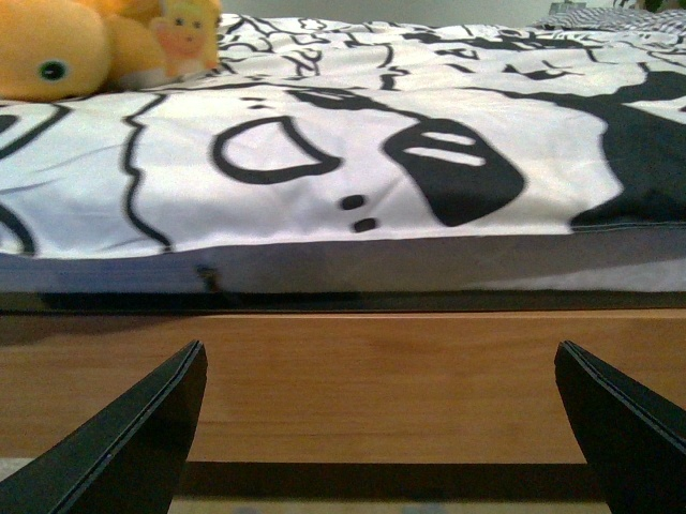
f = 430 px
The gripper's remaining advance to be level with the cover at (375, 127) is 172 millimeters.
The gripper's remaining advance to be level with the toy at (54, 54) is 233 millimeters.
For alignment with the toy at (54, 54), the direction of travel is left.
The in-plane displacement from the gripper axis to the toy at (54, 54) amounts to 199 millimeters left and 49 millimeters up.
